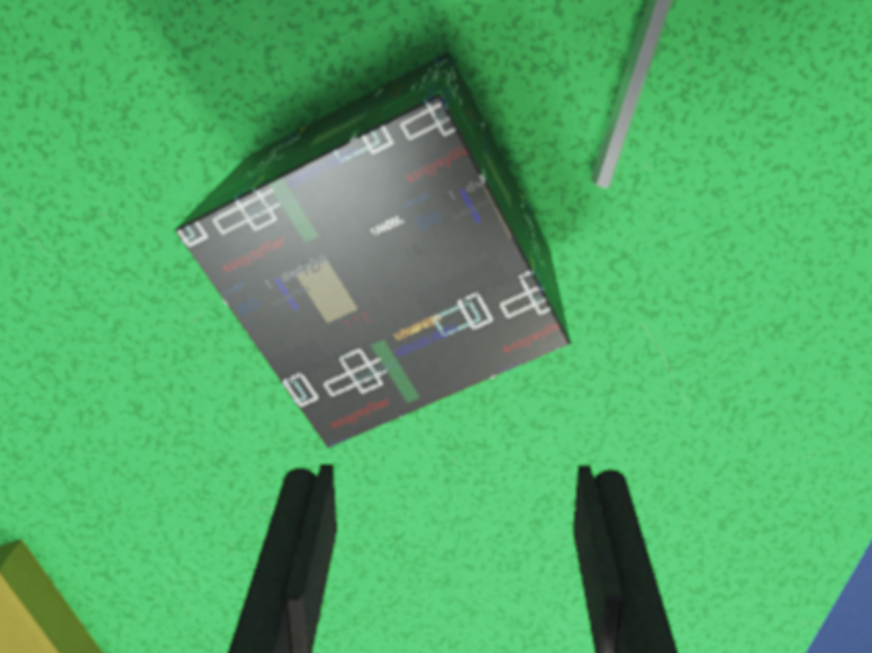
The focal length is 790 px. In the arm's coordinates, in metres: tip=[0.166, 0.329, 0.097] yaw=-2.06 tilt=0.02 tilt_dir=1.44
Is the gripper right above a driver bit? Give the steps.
Driver bit: at (631, 85)
Going straight down, the gripper lands at: (463, 280)
Gap right in the picture ~ 0.050 m
Gap up in the picture ~ 0.039 m
Picture right, in the arm's axes = (cos(yaw), sin(yaw)) = (cos(-2.06), sin(-2.06)) = (-0.470, -0.883)
Picture up, in the arm's axes = (-sin(yaw), cos(yaw)) = (0.883, -0.470)
Move = gap right * picture right + gap up * picture up = 0.050 * (-0.470, -0.883) + 0.039 * (0.883, -0.470) = (0.011, -0.062) m
New position = tip + move = (0.166, 0.329) + (0.011, -0.062) = (0.177, 0.267) m
Distance to move = sqrt(0.011**2 + (-0.062)**2) = 0.063 m
Lined up (within 0.02 m)? 0.063 >= 0.02, so no
